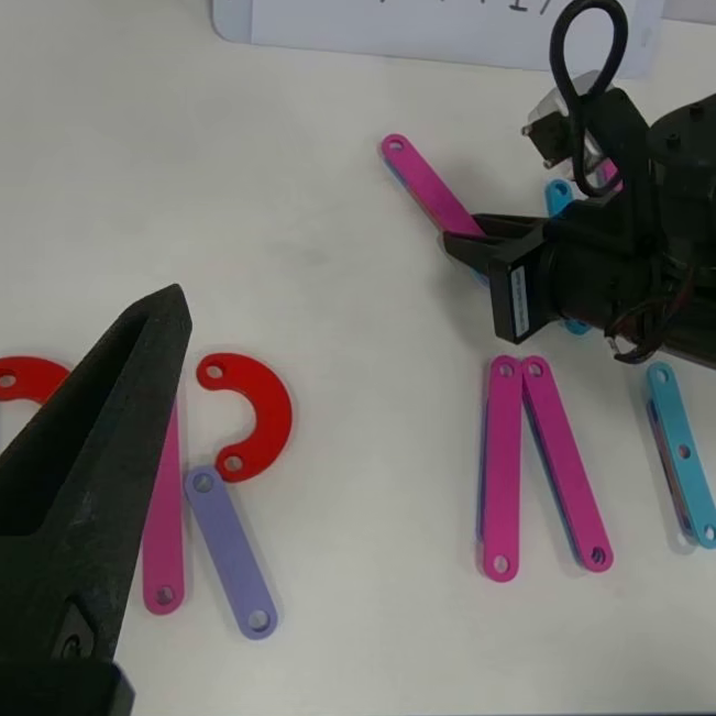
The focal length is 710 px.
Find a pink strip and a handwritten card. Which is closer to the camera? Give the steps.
Pink strip: pixel (507, 384), depth ~ 41.8 cm
Handwritten card: pixel (429, 2), depth ~ 49.9 cm
Compare the depths: 41.8 < 49.9
Closer to the camera: pink strip
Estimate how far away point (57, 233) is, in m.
0.380
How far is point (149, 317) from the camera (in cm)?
10.8
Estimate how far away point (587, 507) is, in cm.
40.5
